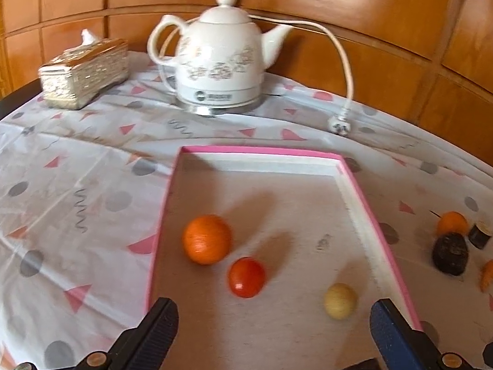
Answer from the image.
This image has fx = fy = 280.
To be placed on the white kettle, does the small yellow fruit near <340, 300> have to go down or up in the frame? up
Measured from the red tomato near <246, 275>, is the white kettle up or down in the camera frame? up
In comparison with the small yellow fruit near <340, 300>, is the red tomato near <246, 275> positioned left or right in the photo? left
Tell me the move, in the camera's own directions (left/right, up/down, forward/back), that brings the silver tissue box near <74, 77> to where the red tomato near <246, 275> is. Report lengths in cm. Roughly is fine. 33 to the right, then 29 down, then 16 back
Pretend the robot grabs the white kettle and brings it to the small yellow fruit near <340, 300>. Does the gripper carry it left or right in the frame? right
